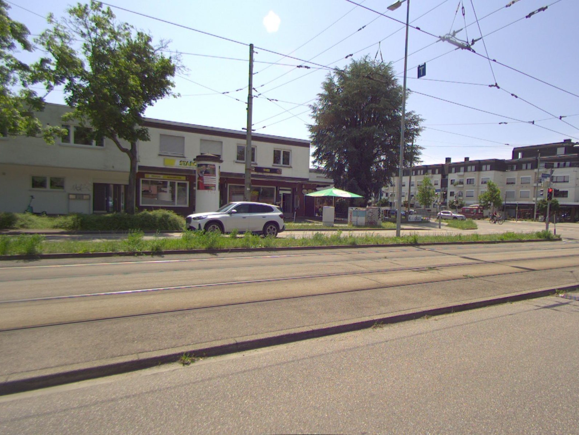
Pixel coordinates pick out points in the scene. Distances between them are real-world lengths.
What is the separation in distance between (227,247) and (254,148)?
19922mm

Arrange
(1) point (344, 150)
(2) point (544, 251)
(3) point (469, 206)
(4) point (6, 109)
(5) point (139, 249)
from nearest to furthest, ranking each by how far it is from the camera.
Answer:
(5) point (139, 249)
(2) point (544, 251)
(4) point (6, 109)
(1) point (344, 150)
(3) point (469, 206)

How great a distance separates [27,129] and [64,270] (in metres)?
17.9

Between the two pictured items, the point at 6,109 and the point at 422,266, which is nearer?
the point at 422,266

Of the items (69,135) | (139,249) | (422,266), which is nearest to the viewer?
(422,266)

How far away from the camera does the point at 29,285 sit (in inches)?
244

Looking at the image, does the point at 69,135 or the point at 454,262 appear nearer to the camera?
the point at 454,262

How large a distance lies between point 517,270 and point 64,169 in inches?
1080

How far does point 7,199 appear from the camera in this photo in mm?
24192

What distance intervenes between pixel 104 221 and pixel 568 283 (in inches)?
736

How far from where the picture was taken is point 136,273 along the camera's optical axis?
24.4 feet

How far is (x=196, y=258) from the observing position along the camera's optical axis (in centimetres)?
943

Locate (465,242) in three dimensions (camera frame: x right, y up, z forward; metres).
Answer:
(7.98, -1.08, 15.71)

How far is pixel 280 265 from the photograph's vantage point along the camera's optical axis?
28.1 feet

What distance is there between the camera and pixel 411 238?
1478 cm

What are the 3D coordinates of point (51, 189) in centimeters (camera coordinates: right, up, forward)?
(-1612, 183, 2522)

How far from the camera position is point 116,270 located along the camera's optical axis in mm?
7606

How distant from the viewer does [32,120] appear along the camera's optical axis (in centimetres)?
2036

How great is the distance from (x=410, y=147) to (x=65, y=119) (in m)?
31.6

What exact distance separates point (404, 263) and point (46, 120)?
78.5ft

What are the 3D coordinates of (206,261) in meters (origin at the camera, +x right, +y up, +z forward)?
(-2.07, -1.06, 9.06)

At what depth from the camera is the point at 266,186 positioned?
3789cm

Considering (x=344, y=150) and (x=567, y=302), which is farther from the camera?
(x=344, y=150)
